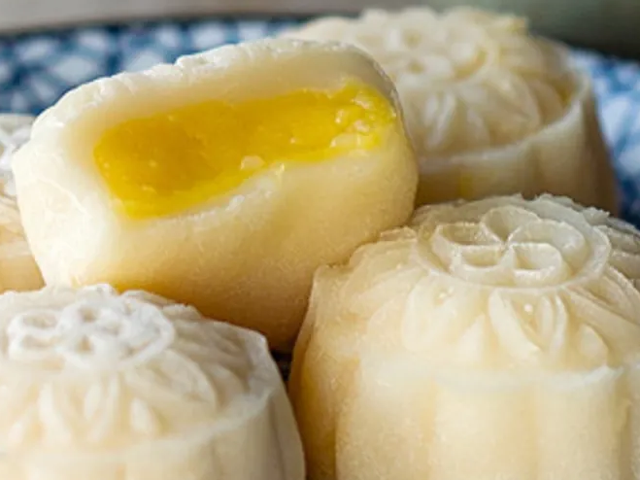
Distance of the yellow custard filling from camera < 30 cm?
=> No
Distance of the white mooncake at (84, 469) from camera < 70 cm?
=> Yes
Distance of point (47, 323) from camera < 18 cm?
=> No
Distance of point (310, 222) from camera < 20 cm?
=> No
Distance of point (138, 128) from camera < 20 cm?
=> No
